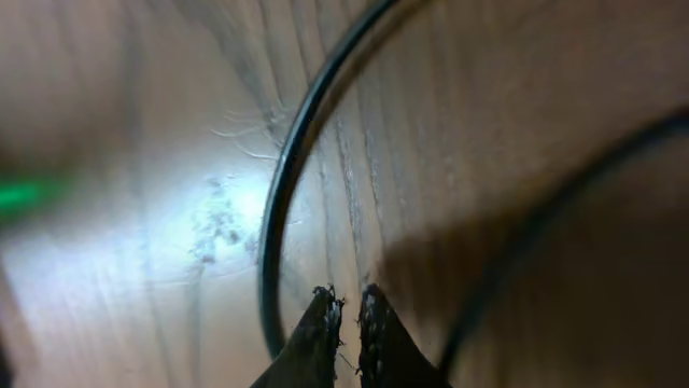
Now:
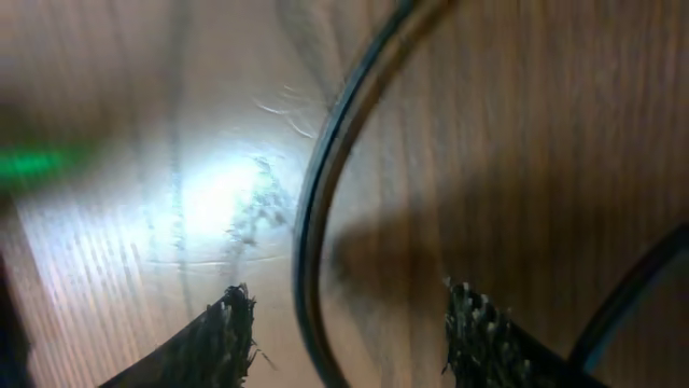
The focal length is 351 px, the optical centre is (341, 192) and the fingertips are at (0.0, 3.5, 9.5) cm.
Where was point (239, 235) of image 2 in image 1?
[199, 254]
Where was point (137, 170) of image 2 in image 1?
[103, 199]
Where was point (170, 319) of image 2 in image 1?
[140, 338]
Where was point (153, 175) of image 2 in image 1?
[118, 202]
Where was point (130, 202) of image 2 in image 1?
[99, 228]
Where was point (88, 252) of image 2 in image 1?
[62, 279]
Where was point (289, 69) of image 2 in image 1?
[232, 94]
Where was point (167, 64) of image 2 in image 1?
[122, 96]
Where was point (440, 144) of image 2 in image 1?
[375, 158]
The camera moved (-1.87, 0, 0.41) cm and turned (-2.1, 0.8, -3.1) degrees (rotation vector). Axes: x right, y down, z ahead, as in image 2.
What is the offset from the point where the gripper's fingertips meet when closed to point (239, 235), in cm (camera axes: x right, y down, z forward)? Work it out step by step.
In image 1: (199, 254)
Lens distortion: small
Corrected for the turn = (199, 254) rotated by (2.1, -0.8, 3.1) degrees = (191, 233)
Shift in x = 191 − 239 = -48 px
Pixels from centre = 191 − 341 = -150 px
Depth = (focal length × move right − pixels from centre × move ahead) ÷ shift = (351 × (-1.87) − (-150) × 0.41) ÷ (-48) = (-656.37 − (-61.5)) ÷ (-48) = -594.87 ÷ (-48) = 12.4 cm
Right of the camera = (x − centre x) × depth ÷ focal length = (239 − 341) × 12.4 ÷ 351 = -3.6 cm
Down from the camera = (y − centre y) × depth ÷ focal length = (235 − 192) × 12.4 ÷ 351 = 1.5 cm
From the fingertips = (right, down, depth) − fingertips = (-3.6, 1.5, 12.4) − (0.0, 3.5, 9.5) = (-3.6, -2.0, 2.9) cm
Between the fingers? no
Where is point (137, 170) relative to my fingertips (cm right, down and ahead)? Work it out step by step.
In image 1: (103, 199)
Lens distortion: small
Corrected for the turn = (103, 199) rotated by (2.1, -0.8, 3.1) degrees = (96, 173)
Shift in x = 96 − 137 = -41 px
Pixels from centre = 96 − 341 = -245 px
Depth = (focal length × move right − pixels from centre × move ahead) ÷ shift = (351 × (-1.87) − (-245) × 0.41) ÷ (-41) = (-656.37 − (-100.45)) ÷ (-41) = -555.92 ÷ (-41) = 13.6 cm
Right of the camera = (x − centre x) × depth ÷ focal length = (137 − 341) × 13.6 ÷ 351 = -7.9 cm
Down from the camera = (y − centre y) × depth ÷ focal length = (170 − 192) × 13.6 ÷ 351 = -0.9 cm
From the fingertips = (right, down, depth) − fingertips = (-7.9, -0.9, 13.6) − (0.0, 3.5, 9.5) = (-7.9, -4.4, 4.1) cm
Between the fingers? no
